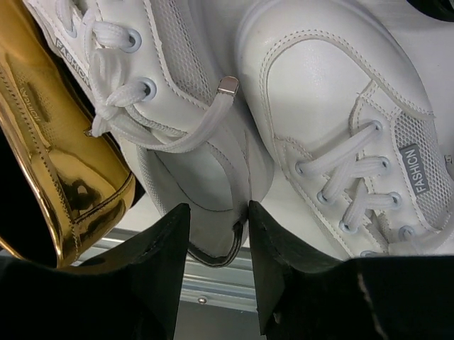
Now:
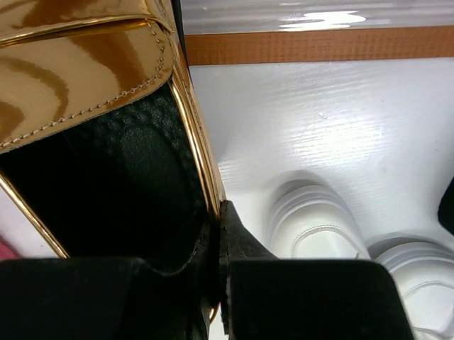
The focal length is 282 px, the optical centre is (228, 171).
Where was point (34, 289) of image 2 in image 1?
on the gripper
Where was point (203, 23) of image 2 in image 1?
out of view
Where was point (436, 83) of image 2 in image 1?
out of view
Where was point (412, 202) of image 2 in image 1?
out of view
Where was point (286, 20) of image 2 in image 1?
out of view
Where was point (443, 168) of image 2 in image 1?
out of view
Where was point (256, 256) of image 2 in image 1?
on the gripper
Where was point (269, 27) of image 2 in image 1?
out of view
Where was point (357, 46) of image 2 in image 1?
out of view
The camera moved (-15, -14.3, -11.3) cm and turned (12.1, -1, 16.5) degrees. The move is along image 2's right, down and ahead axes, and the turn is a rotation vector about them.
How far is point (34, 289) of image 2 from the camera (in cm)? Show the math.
In image 1: it moves with the camera, so can't triangulate
Estimated depth ≈ 3.2 cm
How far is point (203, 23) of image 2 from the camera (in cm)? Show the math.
In image 1: out of view, so can't triangulate
Estimated depth ≈ 20.2 cm
